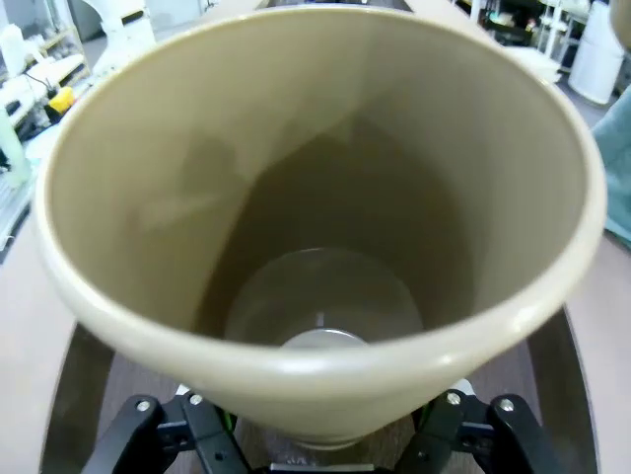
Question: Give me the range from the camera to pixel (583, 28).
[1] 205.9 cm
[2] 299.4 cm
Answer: [1]

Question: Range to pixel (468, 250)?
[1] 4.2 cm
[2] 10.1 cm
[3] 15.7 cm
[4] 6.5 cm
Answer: [2]

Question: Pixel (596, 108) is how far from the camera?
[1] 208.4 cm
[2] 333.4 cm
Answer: [1]

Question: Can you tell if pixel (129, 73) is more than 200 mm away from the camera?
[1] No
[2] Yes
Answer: [1]

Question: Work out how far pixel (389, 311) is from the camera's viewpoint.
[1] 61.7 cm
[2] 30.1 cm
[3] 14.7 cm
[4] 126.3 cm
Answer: [3]

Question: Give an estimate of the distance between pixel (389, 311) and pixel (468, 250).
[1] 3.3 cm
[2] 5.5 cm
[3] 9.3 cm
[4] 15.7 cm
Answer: [2]

